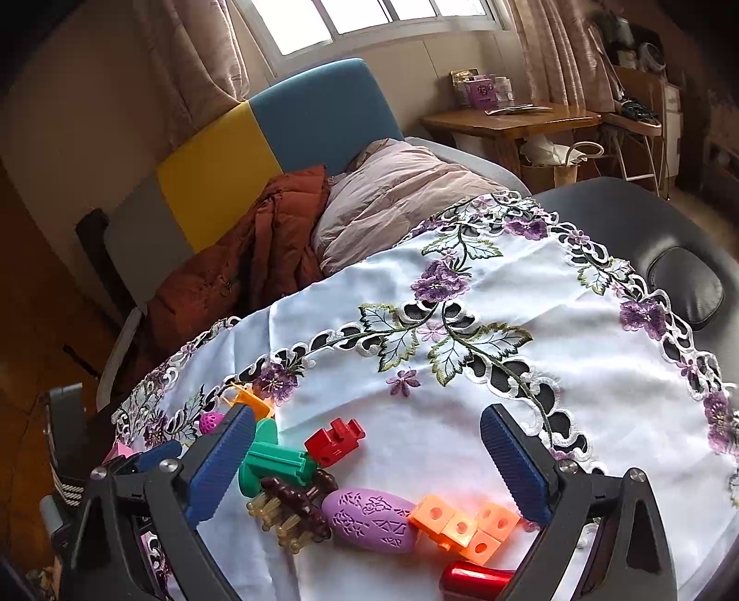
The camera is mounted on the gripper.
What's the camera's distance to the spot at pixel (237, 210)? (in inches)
29.3 in
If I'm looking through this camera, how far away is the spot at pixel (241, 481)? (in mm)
193 mm
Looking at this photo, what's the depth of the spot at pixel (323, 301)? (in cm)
35.7 cm
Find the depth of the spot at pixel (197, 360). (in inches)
14.8 in
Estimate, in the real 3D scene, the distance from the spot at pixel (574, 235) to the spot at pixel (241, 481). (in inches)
17.5 in
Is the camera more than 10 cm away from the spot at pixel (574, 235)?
yes
